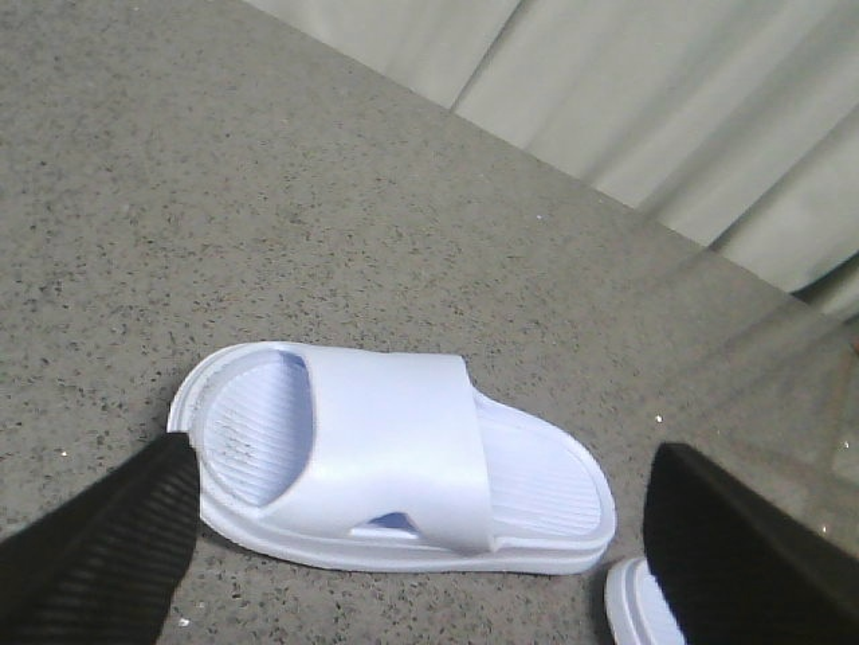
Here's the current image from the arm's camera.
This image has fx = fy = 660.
How far left or right of the fingertips is the strap at [397, 444] in cm?

Left: 1.1 cm.

How much do the fingers need to go left or right to get in line with the slipper at [353, 460] in cm?

Left: 2.8 cm.

remaining gripper advance to the strap at [397, 444] in cm?

13.4 cm.

How far must the jaws travel forward to reach the level of the slipper at [353, 460] in cm?

12.2 cm.

